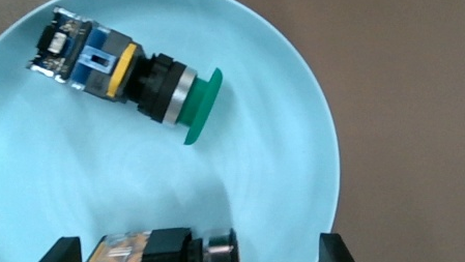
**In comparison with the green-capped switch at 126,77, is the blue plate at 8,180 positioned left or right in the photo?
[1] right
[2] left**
2

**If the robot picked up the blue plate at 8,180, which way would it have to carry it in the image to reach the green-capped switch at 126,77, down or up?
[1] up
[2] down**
1

